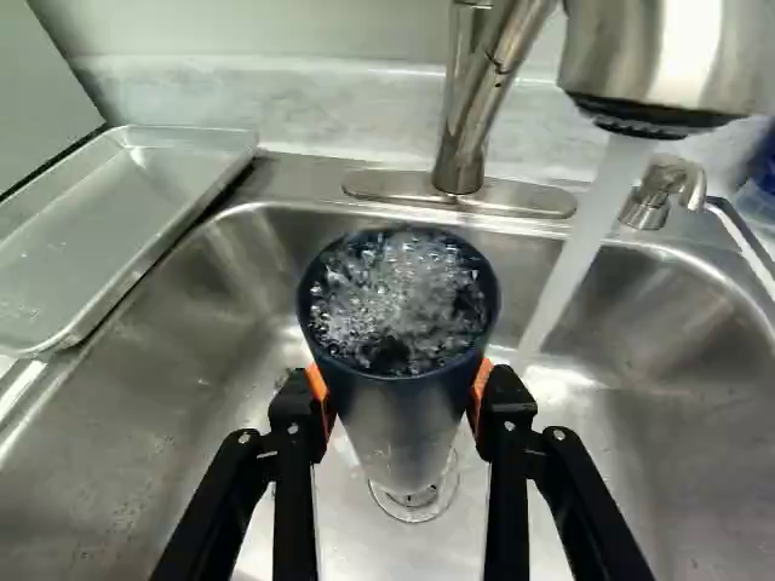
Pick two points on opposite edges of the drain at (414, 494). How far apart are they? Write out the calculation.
Actual size ≈ 10.1 cm
Edge pixels: (380, 507), (460, 477)
Apparent size = √((460 − 380)² + (507 − 477)²) = 85 px
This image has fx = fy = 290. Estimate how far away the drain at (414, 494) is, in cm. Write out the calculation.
Distance from the camera = focal length × actual size ÷ apparent size = 290 × 10.1 ÷ 85 = 34.5 cm
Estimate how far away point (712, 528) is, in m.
0.23
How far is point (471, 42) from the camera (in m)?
0.21
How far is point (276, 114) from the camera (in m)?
0.37
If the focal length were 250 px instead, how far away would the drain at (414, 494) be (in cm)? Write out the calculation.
Distance from the camera = focal length × actual size ÷ apparent size = 250 × 10.1 ÷ 85 = 29.7 cm
